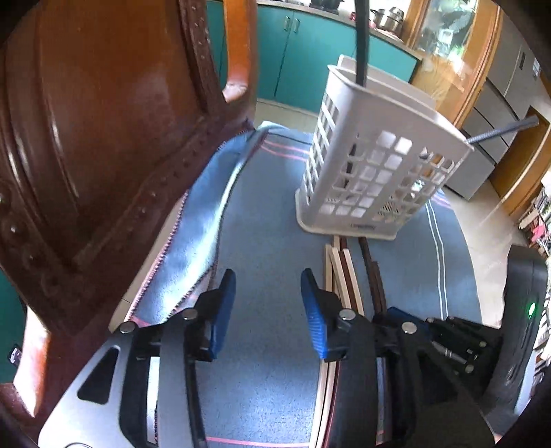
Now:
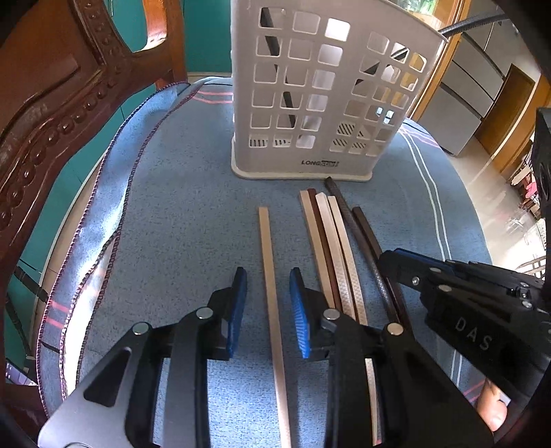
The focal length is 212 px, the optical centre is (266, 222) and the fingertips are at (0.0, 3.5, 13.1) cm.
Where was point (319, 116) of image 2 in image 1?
[372, 198]
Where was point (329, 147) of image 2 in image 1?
[372, 217]
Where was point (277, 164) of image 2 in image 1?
[333, 224]
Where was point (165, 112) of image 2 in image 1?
[238, 156]
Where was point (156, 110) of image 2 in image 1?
[227, 151]
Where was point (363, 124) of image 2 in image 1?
[400, 204]
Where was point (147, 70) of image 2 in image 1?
[233, 118]
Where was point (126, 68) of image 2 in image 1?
[221, 117]
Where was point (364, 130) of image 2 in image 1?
[399, 208]
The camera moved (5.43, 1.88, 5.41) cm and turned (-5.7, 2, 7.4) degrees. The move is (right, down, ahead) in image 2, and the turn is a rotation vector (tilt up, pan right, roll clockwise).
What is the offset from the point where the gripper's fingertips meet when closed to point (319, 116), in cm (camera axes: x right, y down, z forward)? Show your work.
Same point in image 1: (372, 198)
Lens distortion: too large to triangulate
Estimated depth ≈ 12.9 cm
Right of the camera ≈ 3.6 cm
Down from the camera ≈ -7.3 cm
From the fingertips = (right, down, depth) - fingertips = (3.6, -7.3, 12.9) - (0.0, 3.5, 13.1) = (3.6, -10.8, -0.2) cm
If I closed now, would that point be between the fingertips? no
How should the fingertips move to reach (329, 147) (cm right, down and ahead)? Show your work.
Same point in image 1: (372, 217)
Lens distortion: too large to triangulate
Estimated depth ≈ 15.4 cm
Right of the camera ≈ 5.0 cm
Down from the camera ≈ -5.9 cm
From the fingertips = (right, down, depth) - fingertips = (5.0, -5.9, 15.4) - (0.0, 3.5, 13.1) = (5.0, -9.4, 2.3) cm
If I closed now, would that point be between the fingertips? no
